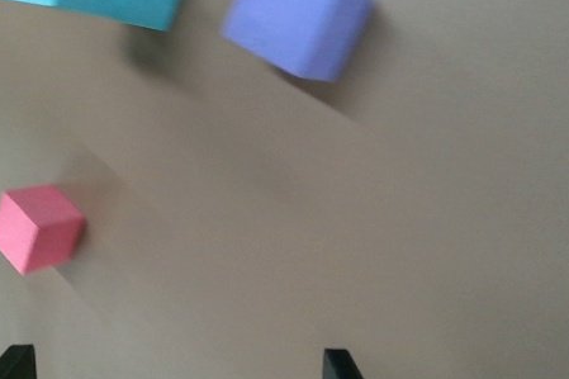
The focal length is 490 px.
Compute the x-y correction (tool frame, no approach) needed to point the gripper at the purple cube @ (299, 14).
Right: 2.4 inches, up: 5.6 inches.
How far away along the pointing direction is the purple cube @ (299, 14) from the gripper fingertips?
Roughly 5.6 inches.
